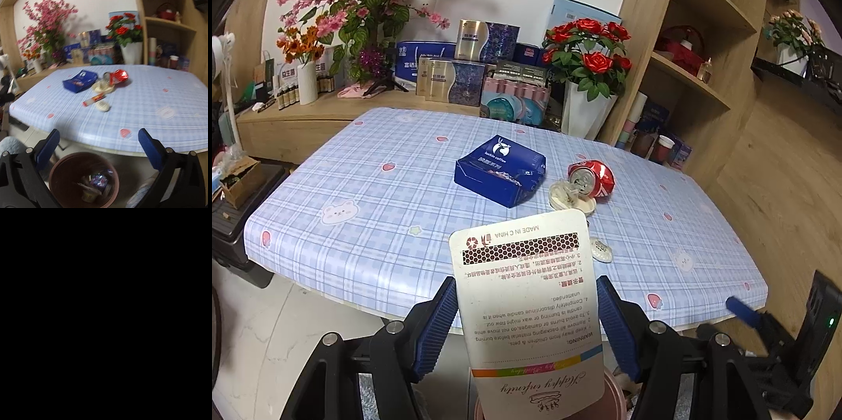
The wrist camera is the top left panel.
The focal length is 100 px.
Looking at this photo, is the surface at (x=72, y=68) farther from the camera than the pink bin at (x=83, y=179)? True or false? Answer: True
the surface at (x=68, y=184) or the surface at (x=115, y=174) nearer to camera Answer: I'd say the surface at (x=115, y=174).
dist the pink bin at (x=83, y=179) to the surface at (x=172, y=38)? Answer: They're about 133.3 centimeters apart.
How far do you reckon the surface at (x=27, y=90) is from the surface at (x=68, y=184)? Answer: Approximately 153.2 centimeters.
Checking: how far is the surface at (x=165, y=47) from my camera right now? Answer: It's 66.8 centimeters away.
